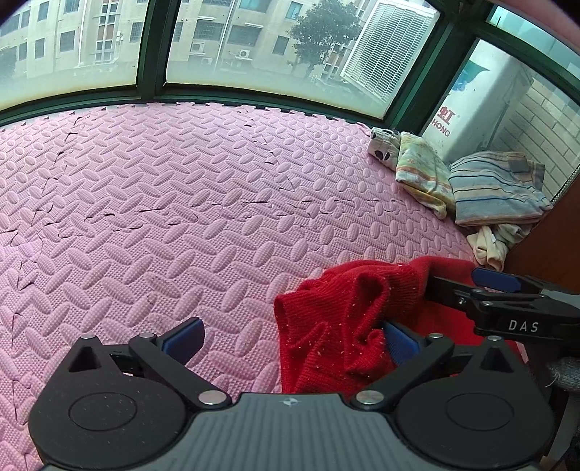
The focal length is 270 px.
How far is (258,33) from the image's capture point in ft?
1.27

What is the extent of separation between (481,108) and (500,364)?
0.93m

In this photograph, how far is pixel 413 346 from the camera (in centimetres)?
9.4

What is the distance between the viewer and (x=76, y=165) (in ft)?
0.78

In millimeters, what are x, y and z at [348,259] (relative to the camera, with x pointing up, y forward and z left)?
(-4, 278, -60)

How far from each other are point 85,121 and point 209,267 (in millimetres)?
344

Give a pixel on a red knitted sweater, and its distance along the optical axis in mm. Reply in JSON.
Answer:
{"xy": [348, 319], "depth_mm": 136}

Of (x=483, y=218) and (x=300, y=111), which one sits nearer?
(x=483, y=218)

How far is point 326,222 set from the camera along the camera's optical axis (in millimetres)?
305

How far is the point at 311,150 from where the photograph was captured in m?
0.41

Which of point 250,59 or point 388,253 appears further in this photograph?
point 250,59

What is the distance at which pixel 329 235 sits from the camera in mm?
291

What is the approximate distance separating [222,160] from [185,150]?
0.05 metres

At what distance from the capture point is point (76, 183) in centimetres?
22.2

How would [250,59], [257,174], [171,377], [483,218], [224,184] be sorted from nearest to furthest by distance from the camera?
1. [171,377]
2. [224,184]
3. [257,174]
4. [483,218]
5. [250,59]

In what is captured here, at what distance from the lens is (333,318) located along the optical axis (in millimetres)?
139

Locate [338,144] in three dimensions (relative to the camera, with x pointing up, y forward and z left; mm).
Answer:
(203, 459, -85)

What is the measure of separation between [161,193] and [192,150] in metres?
0.09
